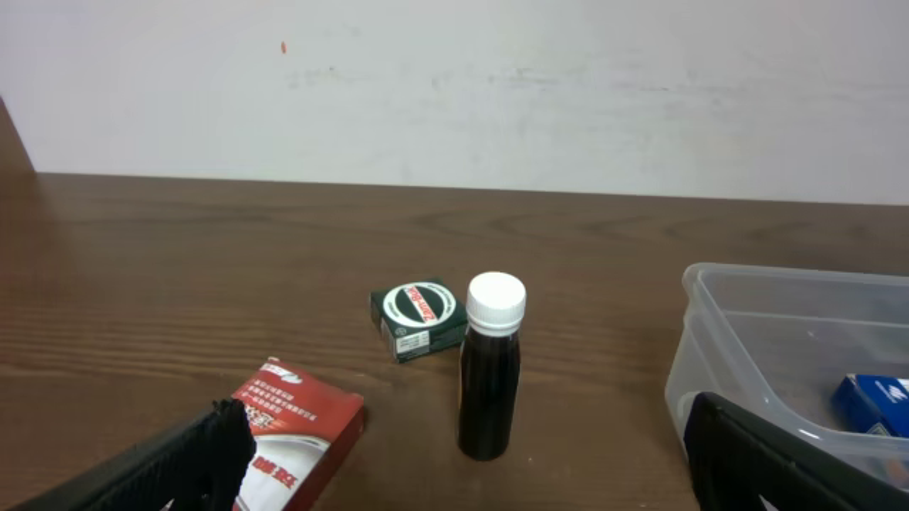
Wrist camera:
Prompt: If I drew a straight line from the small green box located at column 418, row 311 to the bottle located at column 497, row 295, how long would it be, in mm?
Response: roughly 133 mm

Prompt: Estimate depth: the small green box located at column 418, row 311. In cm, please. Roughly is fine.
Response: roughly 35 cm

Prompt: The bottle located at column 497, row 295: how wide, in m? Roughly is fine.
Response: roughly 0.03 m

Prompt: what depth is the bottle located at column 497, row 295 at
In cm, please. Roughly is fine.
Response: roughly 23 cm

